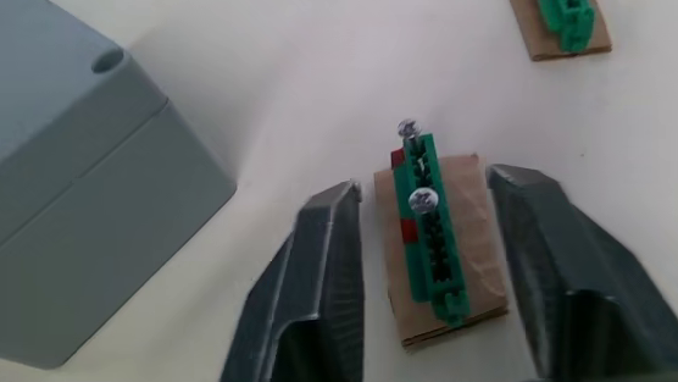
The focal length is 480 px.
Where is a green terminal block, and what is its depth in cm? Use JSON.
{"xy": [435, 276], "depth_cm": 10.4}
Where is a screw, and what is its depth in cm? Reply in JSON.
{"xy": [422, 200], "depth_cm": 10.4}
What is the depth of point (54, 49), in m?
0.109
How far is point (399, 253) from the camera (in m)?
0.119
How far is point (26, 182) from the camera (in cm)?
9.6
